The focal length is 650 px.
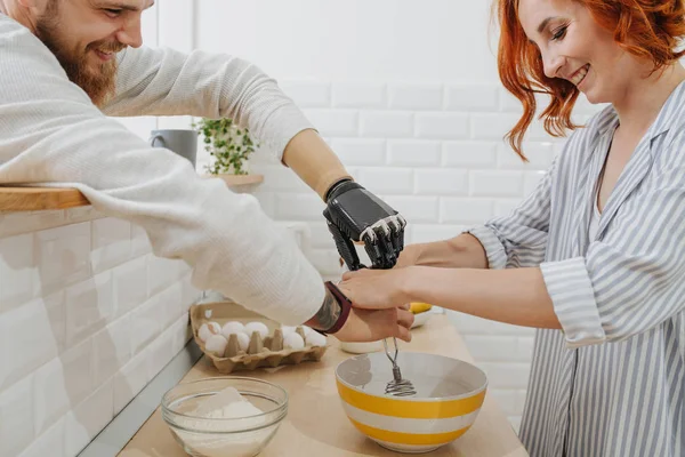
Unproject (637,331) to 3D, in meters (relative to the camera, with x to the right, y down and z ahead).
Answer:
(0.47, 0.16, 1.03)

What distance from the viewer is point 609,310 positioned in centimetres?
102

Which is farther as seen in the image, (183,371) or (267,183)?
(267,183)

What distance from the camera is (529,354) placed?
2244mm

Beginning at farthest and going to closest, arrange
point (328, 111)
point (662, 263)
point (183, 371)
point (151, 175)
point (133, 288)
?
point (328, 111), point (183, 371), point (133, 288), point (662, 263), point (151, 175)

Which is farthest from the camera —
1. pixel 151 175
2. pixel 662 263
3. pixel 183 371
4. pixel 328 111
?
pixel 328 111

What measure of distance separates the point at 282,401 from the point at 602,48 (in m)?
0.85

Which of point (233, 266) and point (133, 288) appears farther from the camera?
point (133, 288)

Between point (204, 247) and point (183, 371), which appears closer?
point (204, 247)

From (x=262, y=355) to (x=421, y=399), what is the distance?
54 centimetres

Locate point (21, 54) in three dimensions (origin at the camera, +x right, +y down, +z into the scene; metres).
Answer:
(-0.38, -0.20, 0.77)

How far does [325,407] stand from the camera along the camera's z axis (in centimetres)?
133

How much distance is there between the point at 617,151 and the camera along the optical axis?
1.35 metres

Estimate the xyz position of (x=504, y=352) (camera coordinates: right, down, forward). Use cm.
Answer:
(56, 43, 225)

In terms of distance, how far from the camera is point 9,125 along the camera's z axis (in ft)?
2.43

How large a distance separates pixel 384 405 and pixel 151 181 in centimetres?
55

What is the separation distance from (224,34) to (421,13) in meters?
0.65

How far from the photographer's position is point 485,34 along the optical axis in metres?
2.13

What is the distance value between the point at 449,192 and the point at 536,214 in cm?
64

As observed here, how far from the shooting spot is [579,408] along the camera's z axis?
130cm

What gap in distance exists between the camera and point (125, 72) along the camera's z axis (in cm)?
123

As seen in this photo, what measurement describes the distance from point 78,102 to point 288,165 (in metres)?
0.57

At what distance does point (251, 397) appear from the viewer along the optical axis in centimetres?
122
